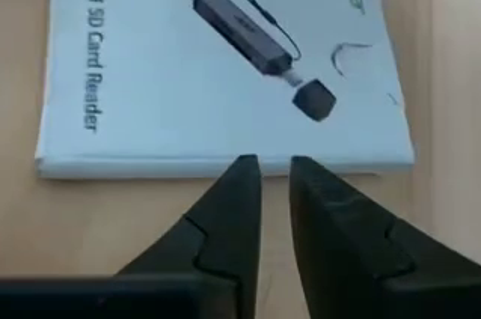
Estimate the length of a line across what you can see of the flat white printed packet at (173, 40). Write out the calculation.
True size ~ 11.4 cm
Edges: (49, 40), (388, 40)
Size in pixels = 388 - 49 = 339 px
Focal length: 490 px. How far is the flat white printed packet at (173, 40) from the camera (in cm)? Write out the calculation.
Distance = focal length * true size / size in pixels = 490 * 11.4 / 339 = 16.5 cm
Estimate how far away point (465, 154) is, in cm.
18.2
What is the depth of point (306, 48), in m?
0.16
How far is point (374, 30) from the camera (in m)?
0.18
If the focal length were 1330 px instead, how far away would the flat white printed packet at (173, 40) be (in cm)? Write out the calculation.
Distance = focal length * true size / size in pixels = 1330 * 11.4 / 339 = 44.7 cm
